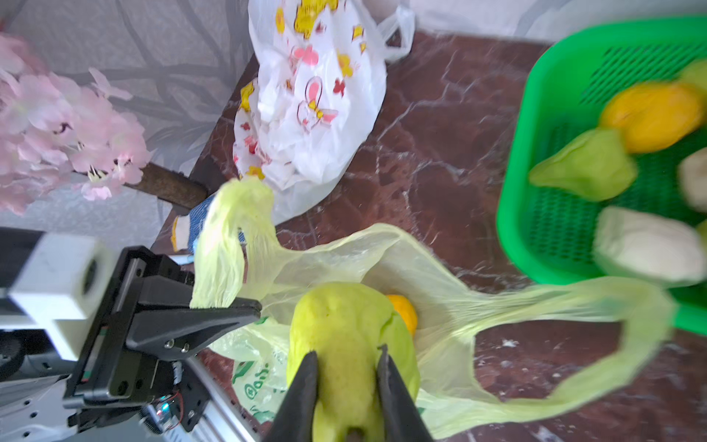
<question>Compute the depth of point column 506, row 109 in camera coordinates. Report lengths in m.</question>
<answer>0.369 metres</answer>
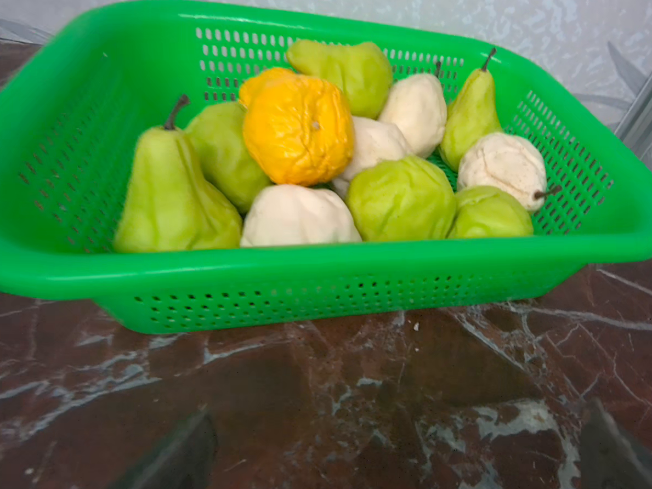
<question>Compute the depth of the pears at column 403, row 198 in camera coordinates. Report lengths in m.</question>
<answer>0.218 metres</answer>
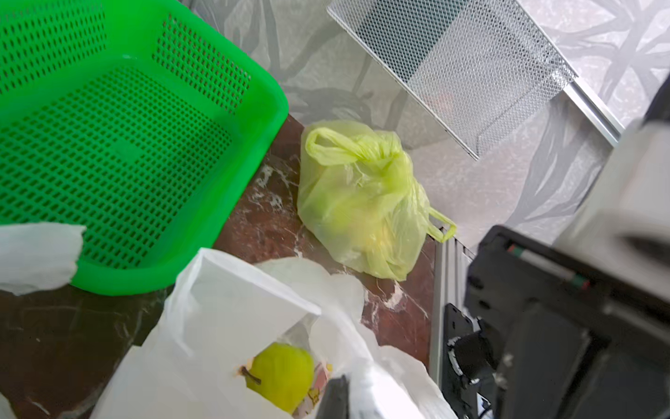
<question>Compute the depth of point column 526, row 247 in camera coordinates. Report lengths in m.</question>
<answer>0.128 metres</answer>
